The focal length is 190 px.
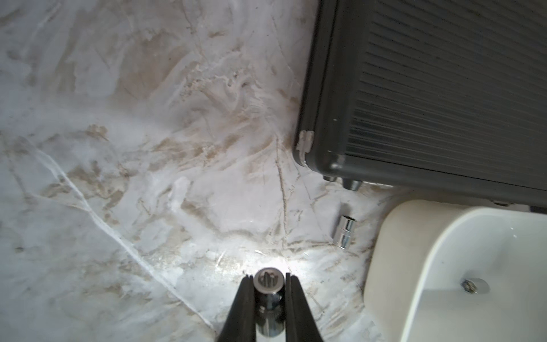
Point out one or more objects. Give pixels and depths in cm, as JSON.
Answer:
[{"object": "short chrome socket", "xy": [267, 286], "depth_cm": 8.0}]

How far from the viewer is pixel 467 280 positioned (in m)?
0.254

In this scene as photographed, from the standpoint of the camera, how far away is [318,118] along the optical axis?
0.127 metres

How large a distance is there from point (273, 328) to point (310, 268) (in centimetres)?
15.3

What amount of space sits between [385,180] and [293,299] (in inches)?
4.10

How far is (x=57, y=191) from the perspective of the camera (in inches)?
5.76

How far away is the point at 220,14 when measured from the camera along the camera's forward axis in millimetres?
147

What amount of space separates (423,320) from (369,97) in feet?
0.931

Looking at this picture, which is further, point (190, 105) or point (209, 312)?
point (209, 312)

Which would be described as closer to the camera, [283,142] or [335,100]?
[335,100]

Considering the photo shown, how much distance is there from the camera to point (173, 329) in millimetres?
186

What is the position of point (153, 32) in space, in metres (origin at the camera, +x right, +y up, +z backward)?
(-0.085, 0.100, -0.141)

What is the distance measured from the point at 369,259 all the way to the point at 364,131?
0.531 ft

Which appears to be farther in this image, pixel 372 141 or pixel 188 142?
pixel 188 142

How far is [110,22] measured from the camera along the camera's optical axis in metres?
0.135

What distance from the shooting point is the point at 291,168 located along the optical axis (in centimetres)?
18.1

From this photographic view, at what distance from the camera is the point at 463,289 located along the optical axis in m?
0.259

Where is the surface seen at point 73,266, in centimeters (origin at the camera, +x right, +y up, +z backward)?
(-16.2, -6.8, -15.8)
